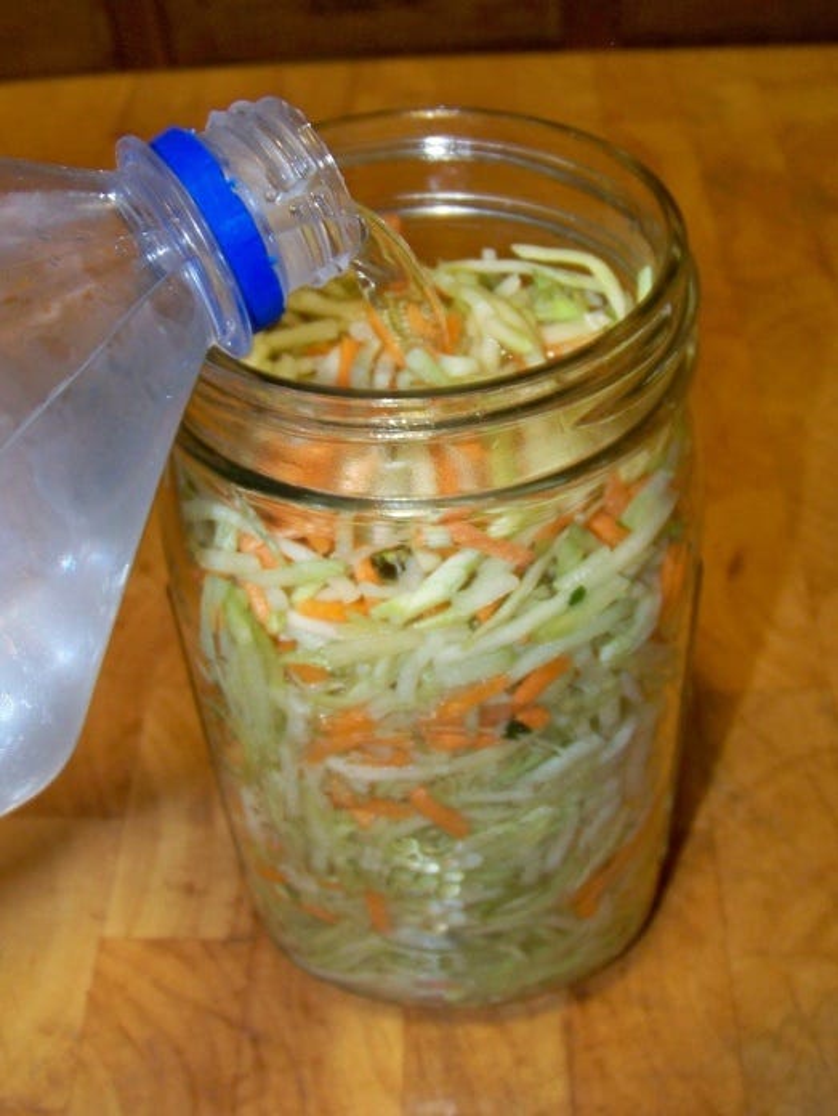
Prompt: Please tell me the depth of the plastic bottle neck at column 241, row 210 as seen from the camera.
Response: Roughly 36.4 cm from the viewpoint.

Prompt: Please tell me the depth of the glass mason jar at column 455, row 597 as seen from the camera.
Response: Roughly 39.6 cm from the viewpoint.

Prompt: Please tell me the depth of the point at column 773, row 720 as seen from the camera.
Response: Roughly 51.4 cm from the viewpoint.

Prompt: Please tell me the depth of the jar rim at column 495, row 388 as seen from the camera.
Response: Roughly 37.7 cm from the viewpoint.

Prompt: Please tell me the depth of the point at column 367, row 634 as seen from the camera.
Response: Roughly 39.9 cm from the viewpoint.

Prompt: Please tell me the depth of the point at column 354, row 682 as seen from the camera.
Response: Roughly 40.6 cm from the viewpoint.

